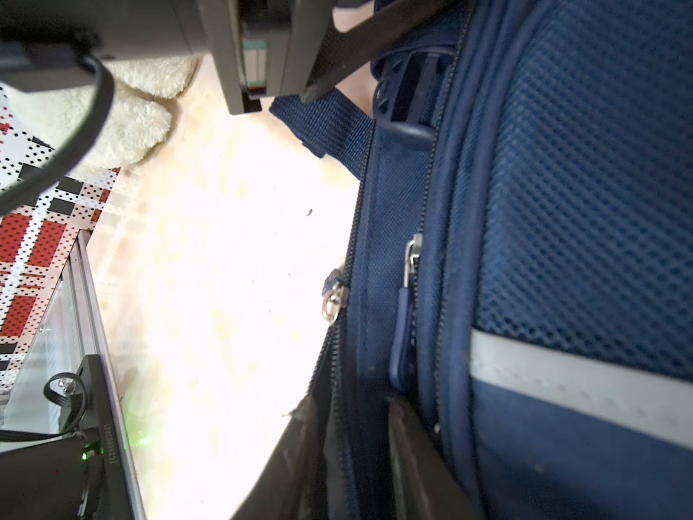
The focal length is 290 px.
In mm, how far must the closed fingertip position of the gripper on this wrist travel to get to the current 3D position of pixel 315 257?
81

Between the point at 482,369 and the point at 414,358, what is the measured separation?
0.068ft

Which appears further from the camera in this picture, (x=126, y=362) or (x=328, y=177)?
(x=126, y=362)

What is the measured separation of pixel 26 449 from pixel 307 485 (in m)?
0.253

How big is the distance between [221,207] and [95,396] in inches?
7.48

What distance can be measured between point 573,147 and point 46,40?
0.387 ft

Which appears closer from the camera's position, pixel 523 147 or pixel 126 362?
pixel 523 147

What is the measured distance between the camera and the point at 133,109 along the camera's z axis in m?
0.291

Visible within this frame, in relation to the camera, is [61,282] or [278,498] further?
[61,282]

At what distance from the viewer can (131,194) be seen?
34.2cm

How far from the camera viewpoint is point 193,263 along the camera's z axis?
0.230m

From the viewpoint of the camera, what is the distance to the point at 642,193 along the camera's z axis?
0.180 ft

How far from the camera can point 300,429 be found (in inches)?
3.06

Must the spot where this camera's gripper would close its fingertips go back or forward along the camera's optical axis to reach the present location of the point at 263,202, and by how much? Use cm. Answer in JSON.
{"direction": "forward", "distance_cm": 9.7}

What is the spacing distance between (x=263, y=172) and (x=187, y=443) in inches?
6.83

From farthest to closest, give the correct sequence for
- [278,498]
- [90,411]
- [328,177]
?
[90,411] > [328,177] > [278,498]

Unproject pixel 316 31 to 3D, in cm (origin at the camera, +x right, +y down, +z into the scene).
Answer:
(-0.7, -5.2, 7.1)

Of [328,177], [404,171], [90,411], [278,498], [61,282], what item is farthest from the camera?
[61,282]

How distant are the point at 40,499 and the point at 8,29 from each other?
0.265 metres

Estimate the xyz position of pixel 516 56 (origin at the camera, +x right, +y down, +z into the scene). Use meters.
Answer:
(0.041, -0.046, 0.071)

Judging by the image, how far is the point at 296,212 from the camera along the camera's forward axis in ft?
0.564

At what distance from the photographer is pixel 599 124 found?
0.198ft

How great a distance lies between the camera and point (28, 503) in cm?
18.6

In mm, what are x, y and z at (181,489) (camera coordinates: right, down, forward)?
(-104, 134, 183)

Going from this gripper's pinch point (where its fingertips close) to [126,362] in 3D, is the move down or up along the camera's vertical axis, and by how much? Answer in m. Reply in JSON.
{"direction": "down", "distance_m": 0.036}

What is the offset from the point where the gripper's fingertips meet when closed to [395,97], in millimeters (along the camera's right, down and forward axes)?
(17, -105, 9)

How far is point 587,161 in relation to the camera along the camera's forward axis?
0.060 metres
